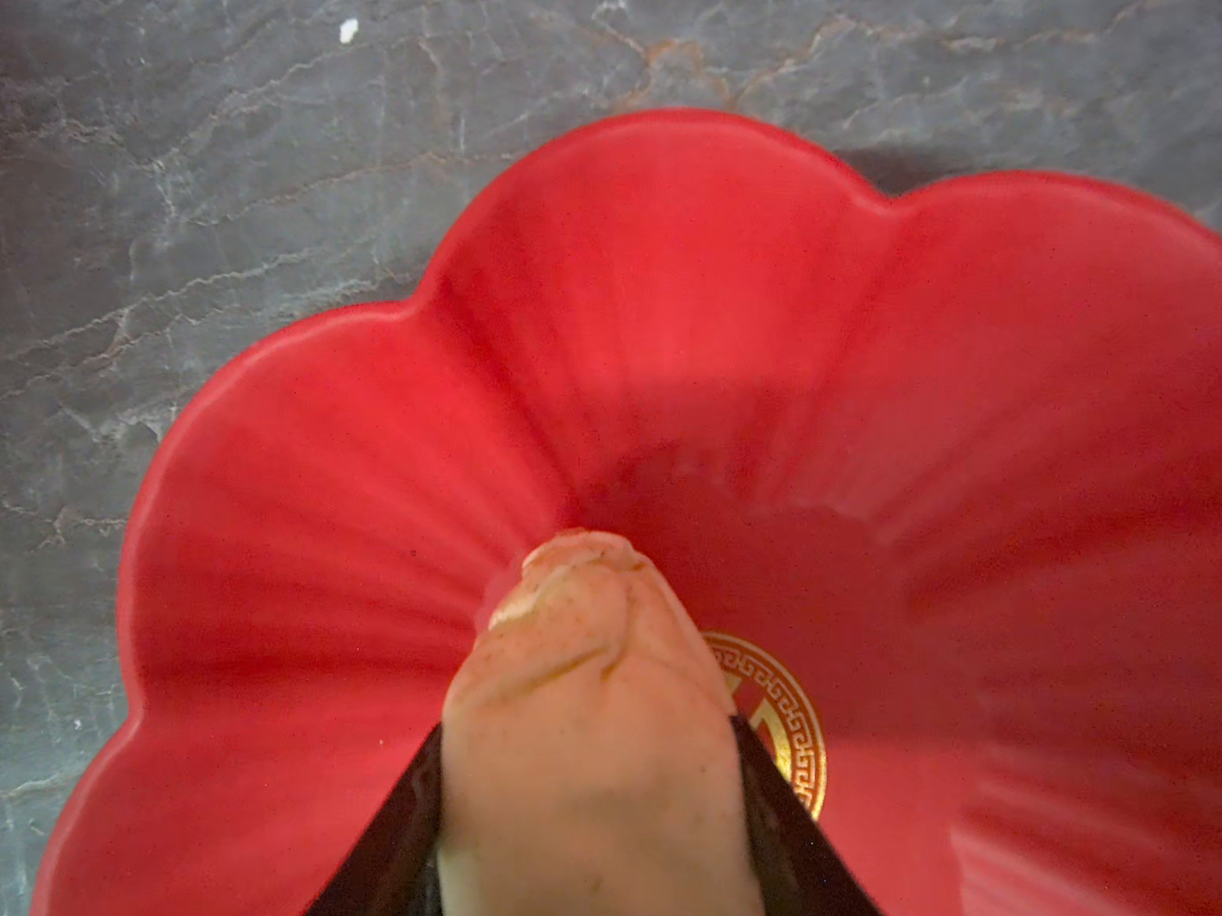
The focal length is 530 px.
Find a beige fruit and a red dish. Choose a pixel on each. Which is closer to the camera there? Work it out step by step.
Beige fruit: at (586, 713), depth ~ 7.4 cm
Red dish: at (650, 283), depth ~ 11.2 cm
Comparison: 7.4 < 11.2
Closer: beige fruit
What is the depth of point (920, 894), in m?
0.13
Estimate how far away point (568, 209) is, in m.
0.10
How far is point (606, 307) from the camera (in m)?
0.11
